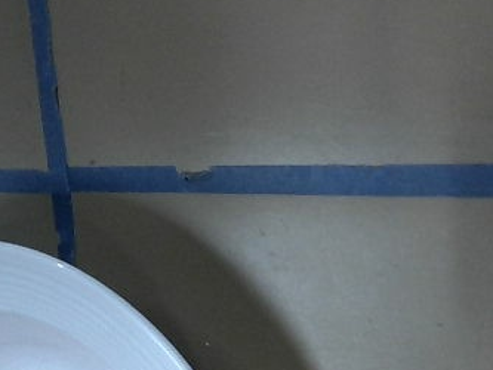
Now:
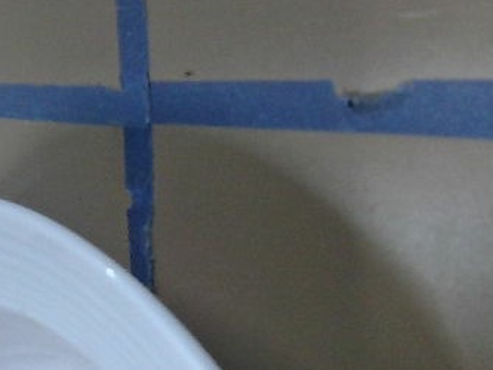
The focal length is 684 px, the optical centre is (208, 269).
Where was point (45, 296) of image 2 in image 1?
[19, 301]
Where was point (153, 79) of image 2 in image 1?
[70, 165]
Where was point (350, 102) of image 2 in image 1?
[185, 177]
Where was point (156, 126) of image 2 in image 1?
[73, 193]
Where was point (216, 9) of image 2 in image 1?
[106, 127]
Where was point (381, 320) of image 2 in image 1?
[215, 291]
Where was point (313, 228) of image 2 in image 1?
[174, 245]
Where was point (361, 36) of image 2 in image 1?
[188, 143]
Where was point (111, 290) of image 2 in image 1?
[65, 291]
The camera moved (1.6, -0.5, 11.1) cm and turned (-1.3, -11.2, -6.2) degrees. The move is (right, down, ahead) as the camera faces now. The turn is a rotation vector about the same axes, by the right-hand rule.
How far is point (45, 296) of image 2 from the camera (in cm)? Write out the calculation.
Same point in image 1: (19, 301)
Lens distortion: small
Without the rotation = (19, 301) rotated by (1.3, 11.2, 6.2) degrees = (156, 272)
Parallax in x = 156 - 45 = 111 px
Pixels from centre = 156 - 208 = -52 px
Depth = (focal length × move right - pixels from centre × move ahead) / parallax = (684 × 1.6 - (-52) × 11.1) / 111 = (1094.4 - (-577.2)) / 111 = 1671.6 / 111 = 15.1 cm
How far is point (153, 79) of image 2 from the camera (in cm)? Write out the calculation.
Same point in image 1: (70, 165)
Lens distortion: small
Without the rotation = (70, 165) rotated by (1.3, 11.2, 6.2) degrees = (218, 144)
Parallax in x = 218 - 153 = 65 px
Pixels from centre = 218 - 208 = 10 px
Depth = (focal length × move right - pixels from centre × move ahead) / parallax = (684 × 1.6 - 10 × 11.1) / 65 = (1094.4 - 111) / 65 = 983.4 / 65 = 15.1 cm
